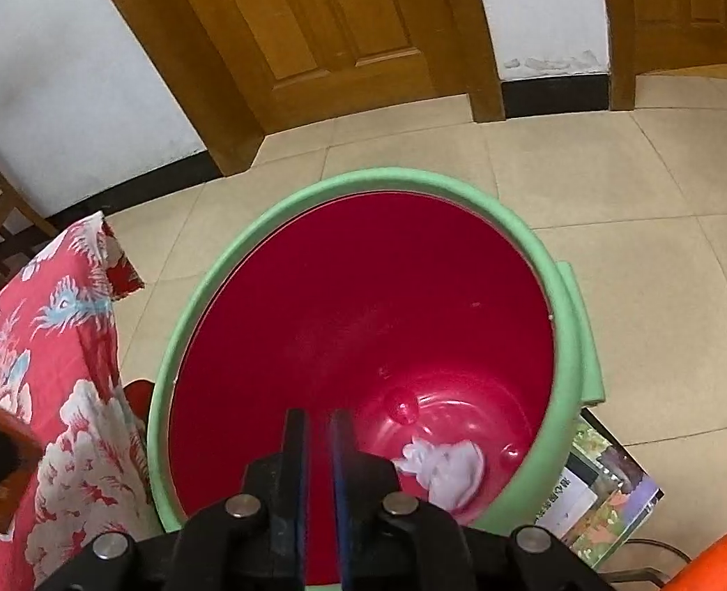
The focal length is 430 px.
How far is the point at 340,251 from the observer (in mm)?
304

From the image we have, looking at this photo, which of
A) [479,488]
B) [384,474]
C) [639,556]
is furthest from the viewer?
[639,556]

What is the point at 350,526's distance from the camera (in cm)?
7.4

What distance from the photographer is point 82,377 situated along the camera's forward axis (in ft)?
0.735

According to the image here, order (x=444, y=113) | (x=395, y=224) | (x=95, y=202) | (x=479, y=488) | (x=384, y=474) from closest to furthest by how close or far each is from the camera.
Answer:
(x=384, y=474)
(x=395, y=224)
(x=479, y=488)
(x=444, y=113)
(x=95, y=202)

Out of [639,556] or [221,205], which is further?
[221,205]

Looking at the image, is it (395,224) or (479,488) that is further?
(479,488)

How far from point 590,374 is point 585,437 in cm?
25.7

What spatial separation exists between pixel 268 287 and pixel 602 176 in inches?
38.40

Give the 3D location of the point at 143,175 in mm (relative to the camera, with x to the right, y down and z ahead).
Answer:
(-851, -482, 1477)

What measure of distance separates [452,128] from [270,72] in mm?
659

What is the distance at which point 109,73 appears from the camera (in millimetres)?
1116

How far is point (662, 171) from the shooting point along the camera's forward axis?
35.04 inches

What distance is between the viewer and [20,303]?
321 millimetres

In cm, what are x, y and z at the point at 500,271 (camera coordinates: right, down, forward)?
(8.1, -1.5, 24.4)

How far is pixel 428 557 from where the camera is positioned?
6.2 cm

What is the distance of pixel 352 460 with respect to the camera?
0.311 ft

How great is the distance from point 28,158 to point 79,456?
1880 mm

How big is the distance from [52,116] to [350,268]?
163.1cm

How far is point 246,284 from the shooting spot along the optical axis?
29.6cm

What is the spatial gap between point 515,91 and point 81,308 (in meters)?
1.225

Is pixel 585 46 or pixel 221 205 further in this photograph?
pixel 221 205

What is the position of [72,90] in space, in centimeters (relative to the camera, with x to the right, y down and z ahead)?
(-101.5, -75.9, 114.9)
